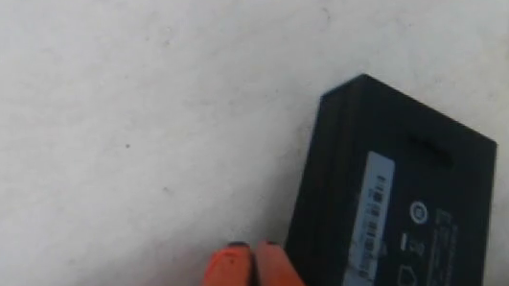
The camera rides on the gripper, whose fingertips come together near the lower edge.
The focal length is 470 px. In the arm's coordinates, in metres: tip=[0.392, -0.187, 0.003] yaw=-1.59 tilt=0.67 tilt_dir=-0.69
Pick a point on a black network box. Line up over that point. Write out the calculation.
Black network box: at (389, 229)
Going straight down, the gripper lands at: (231, 270)
Gap right in the picture: about 0.031 m
Gap up in the picture: about 0.012 m
Picture right, in the arm's axes = (cos(yaw), sin(yaw)) = (cos(-1.59), sin(-1.59)) = (-0.019, -1.000)
Picture up, in the arm's axes = (-sin(yaw), cos(yaw)) = (1.000, -0.019)
Move = gap right * picture right + gap up * picture up = 0.031 * (-0.019, -1.000) + 0.012 * (1.000, -0.019) = (0.011, -0.031) m
Target = tip + move = (0.392, -0.187) + (0.011, -0.031) = (0.403, -0.218) m
Length of the move = sqrt(0.011^2 + (-0.031)^2) = 0.033 m
Lined up before moving (within 0.02 m)? 0.033 >= 0.02, so no
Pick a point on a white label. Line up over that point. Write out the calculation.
White label: at (359, 276)
Going straight down, the gripper lands at: (231, 270)
Gap right in the picture: about 0.021 m
Gap up in the picture: about 0.000 m
Picture right, in the arm's axes = (cos(yaw), sin(yaw)) = (cos(-1.59), sin(-1.59)) = (-0.019, -1.000)
Picture up, in the arm's axes = (-sin(yaw), cos(yaw)) = (1.000, -0.019)
Move = gap right * picture right + gap up * picture up = 0.021 * (-0.019, -1.000) + 0.000 * (1.000, -0.019) = (0.000, -0.021) m
Target = tip + move = (0.392, -0.187) + (0.000, -0.021) = (0.392, -0.208) m
Length of the move = sqrt(0.000^2 + (-0.021)^2) = 0.021 m
Lined up before moving (within 0.02 m)? 0.021 >= 0.02, so no
